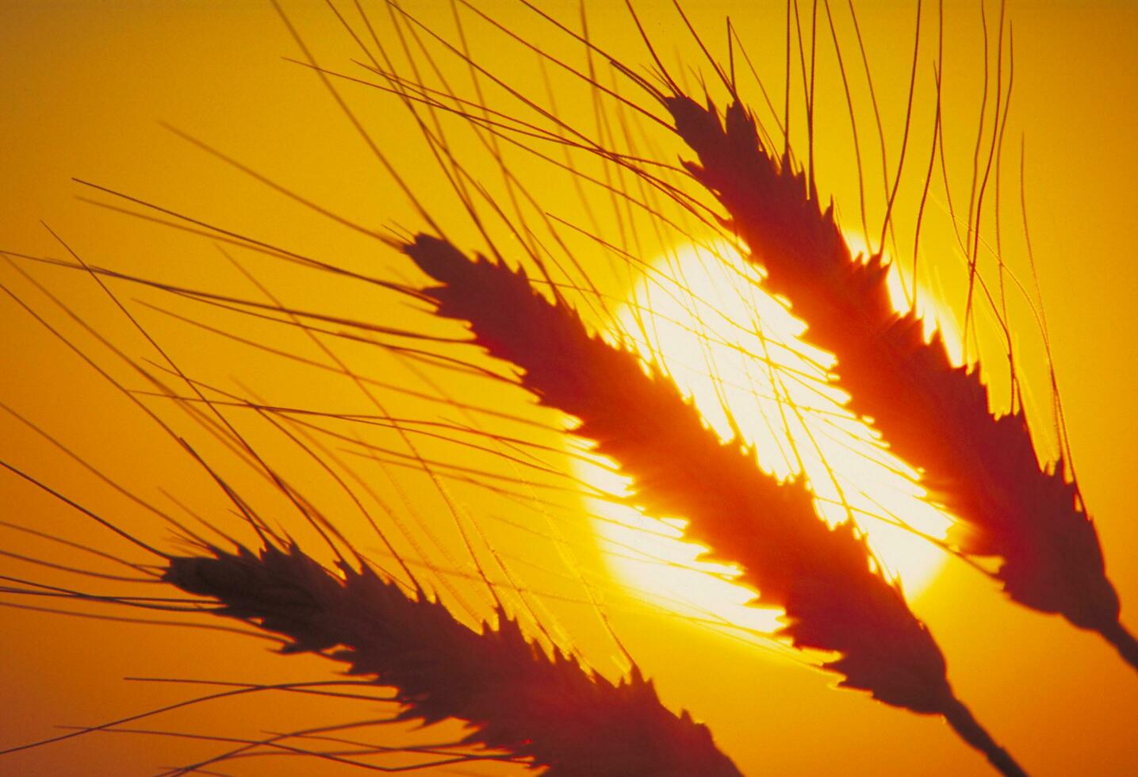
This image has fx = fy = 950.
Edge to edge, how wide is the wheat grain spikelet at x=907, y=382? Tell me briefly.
About 0.5in, judging by the image.

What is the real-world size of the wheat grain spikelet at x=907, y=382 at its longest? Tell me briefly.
I'd guess 3.7in.

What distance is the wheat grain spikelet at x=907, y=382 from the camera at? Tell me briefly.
4.8in.

